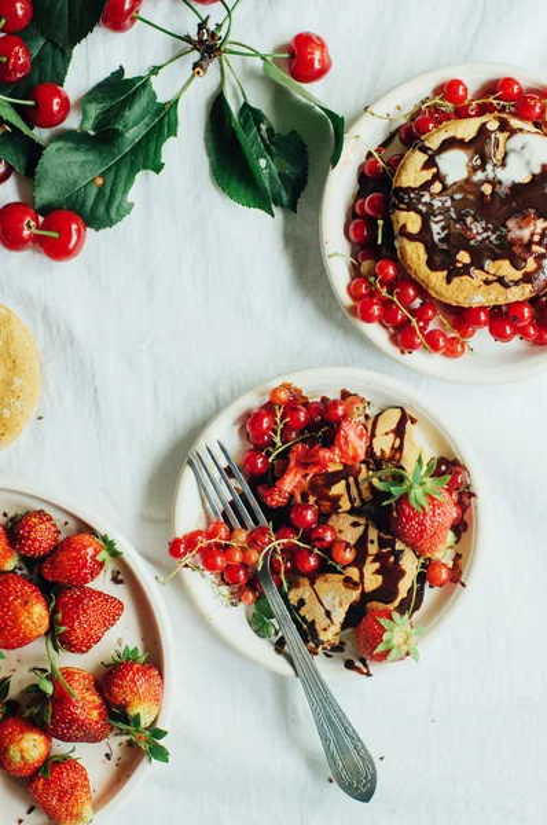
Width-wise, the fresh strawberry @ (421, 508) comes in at 3.0 centimetres.
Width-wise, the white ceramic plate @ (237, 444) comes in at 14.9 centimetres.
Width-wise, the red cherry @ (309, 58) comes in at 2.4 centimetres.
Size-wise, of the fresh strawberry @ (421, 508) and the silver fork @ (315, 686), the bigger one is the silver fork.
